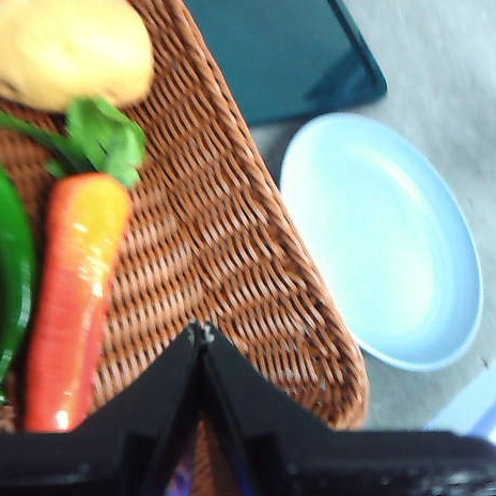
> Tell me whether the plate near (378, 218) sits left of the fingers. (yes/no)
No.
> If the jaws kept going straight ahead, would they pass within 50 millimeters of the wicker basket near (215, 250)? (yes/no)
Yes.
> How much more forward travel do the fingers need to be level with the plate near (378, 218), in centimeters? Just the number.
26.9
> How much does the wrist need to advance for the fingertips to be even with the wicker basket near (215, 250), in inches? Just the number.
5.8
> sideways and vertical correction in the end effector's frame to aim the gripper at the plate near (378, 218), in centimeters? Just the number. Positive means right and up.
14.8, -5.3
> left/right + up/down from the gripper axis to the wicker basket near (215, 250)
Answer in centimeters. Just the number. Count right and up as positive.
0.9, -3.3
